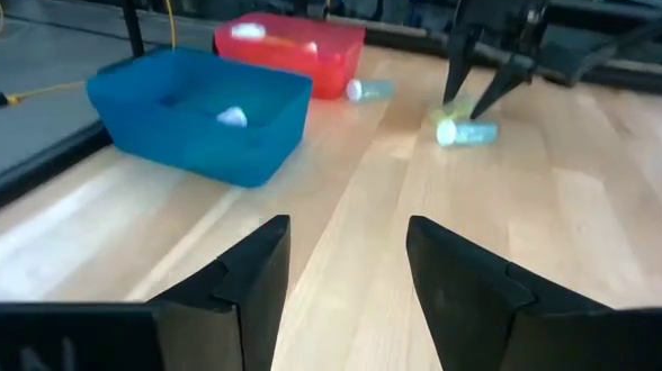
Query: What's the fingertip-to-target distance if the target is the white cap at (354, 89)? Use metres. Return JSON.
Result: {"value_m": 0.393}
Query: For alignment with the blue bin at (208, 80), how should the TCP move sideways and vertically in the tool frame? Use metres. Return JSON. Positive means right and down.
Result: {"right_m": -0.135, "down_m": -0.013}
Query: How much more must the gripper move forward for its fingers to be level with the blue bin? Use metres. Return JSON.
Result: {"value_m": 0.333}
